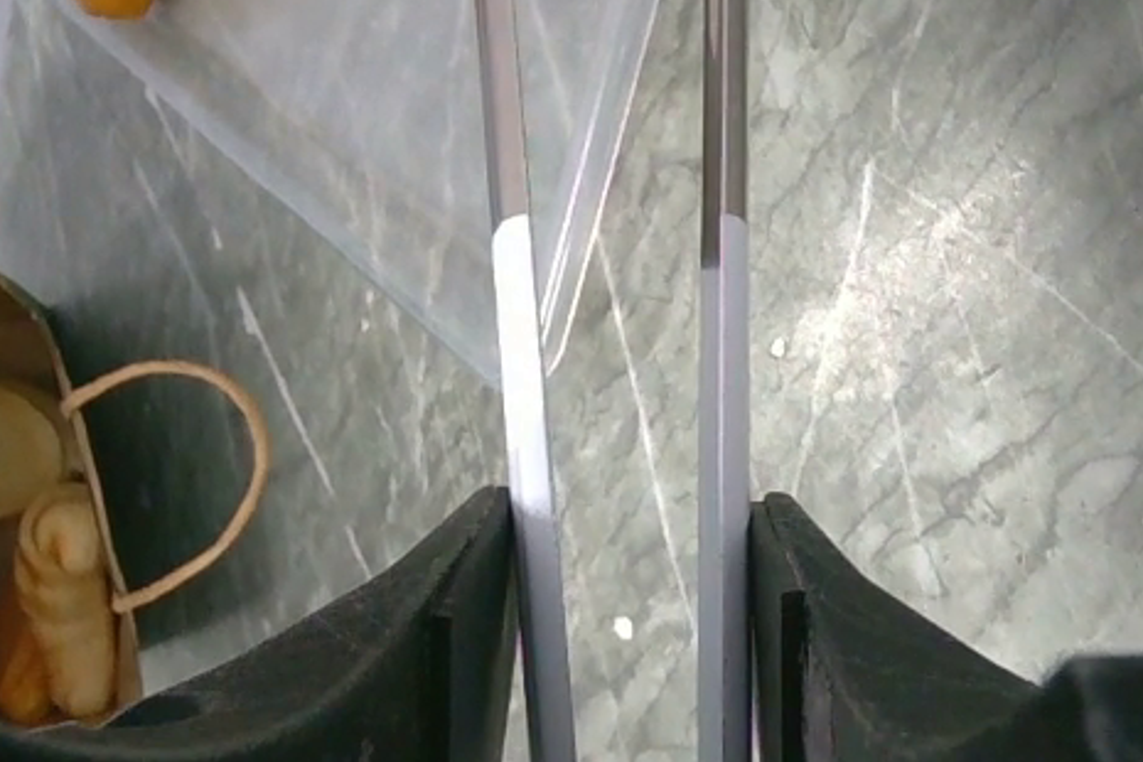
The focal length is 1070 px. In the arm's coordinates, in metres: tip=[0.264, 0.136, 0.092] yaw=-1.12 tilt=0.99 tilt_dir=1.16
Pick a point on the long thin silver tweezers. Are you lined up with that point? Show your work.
Long thin silver tweezers: at (542, 588)
Spot straight below the gripper: (961, 428)
Error right in the image ~ 0.004 m
Error up in the image ~ -0.004 m
Image right, in the arm's axes = (cos(yaw), sin(yaw)) = (cos(-1.12), sin(-1.12)) = (0.436, -0.900)
Image up, in the arm's axes = (-sin(yaw), cos(yaw)) = (0.900, 0.436)
Move = error right * image right + error up * image up = 0.004 * (0.436, -0.900) + (-0.004) * (0.900, 0.436) = (-0.002, -0.005) m
Goal = tip + move = (0.264, 0.136) + (-0.002, -0.005) = (0.262, 0.131) m
Distance to move = sqrt((-0.002)**2 + (-0.005)**2) = 0.005 m
Lined up (within 0.02 m)? 0.005 < 0.02, so yes
